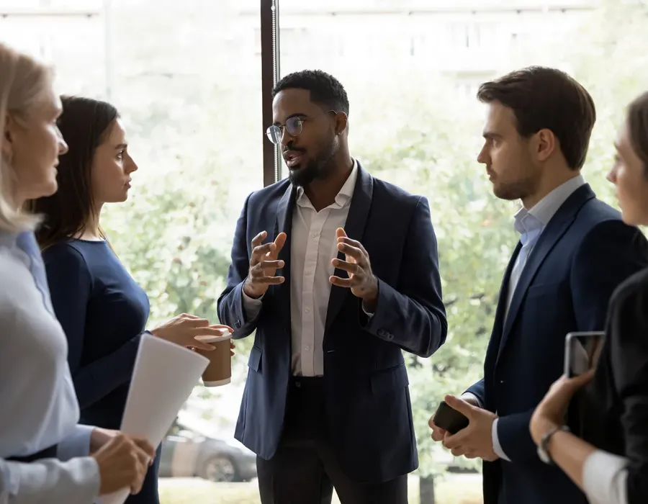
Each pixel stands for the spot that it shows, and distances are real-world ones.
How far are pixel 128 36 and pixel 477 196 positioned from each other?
1694 mm

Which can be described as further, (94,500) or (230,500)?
(230,500)

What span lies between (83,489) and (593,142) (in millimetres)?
2381

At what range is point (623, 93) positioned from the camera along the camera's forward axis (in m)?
2.76

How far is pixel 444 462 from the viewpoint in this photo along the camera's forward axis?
2.99 metres

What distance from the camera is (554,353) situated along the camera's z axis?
5.10 ft

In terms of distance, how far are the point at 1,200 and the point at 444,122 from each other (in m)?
2.04

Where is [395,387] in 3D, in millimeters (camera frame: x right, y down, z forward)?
(223, 422, 2117)

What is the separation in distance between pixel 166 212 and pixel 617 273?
216 cm

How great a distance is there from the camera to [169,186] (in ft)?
10.2

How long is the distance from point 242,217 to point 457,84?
3.72 feet

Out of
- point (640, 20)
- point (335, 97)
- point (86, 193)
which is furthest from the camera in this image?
point (640, 20)

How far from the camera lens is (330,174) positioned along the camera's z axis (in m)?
2.26

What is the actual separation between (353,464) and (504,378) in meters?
0.61

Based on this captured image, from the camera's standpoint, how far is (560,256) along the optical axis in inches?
61.2

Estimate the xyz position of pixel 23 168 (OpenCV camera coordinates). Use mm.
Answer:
(-580, -160, 1313)

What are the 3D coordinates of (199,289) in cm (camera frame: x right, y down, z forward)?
(-57, 17, 310)

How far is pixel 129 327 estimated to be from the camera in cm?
186

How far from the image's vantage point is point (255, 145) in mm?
2992

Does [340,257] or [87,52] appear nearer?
[340,257]

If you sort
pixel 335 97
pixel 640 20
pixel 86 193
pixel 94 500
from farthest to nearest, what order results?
pixel 640 20, pixel 335 97, pixel 86 193, pixel 94 500

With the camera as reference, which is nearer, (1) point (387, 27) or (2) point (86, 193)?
(2) point (86, 193)

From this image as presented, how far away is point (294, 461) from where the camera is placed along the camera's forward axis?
2.15 meters
